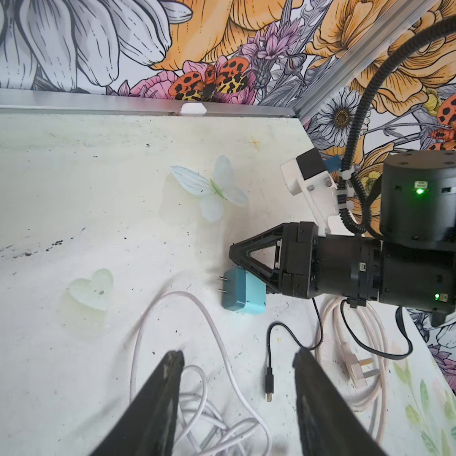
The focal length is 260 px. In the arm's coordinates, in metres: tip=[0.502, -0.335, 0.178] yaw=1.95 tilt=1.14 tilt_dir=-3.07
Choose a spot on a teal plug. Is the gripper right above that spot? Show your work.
Teal plug: at (242, 294)
Going straight down, the gripper lands at: (124, 386)
Offset right in the image ~ 0.097 m
Offset up in the image ~ 0.079 m
Image right, in the arm's axes = (cos(yaw), sin(yaw)) = (cos(1.95), sin(1.95)) = (-0.370, 0.929)
Image up, in the arm's axes = (-sin(yaw), cos(yaw)) = (-0.929, -0.370)
Move = offset right * image right + offset up * image up = 0.097 * (-0.370, 0.929) + 0.079 * (-0.929, -0.370) = (-0.109, 0.061) m
Target = tip + move = (0.502, -0.335) + (-0.109, 0.061) = (0.393, -0.274) m
Length of the move = sqrt((-0.109)**2 + 0.061**2) = 0.125 m
Lined up (within 0.02 m)? 0.125 >= 0.02, so no
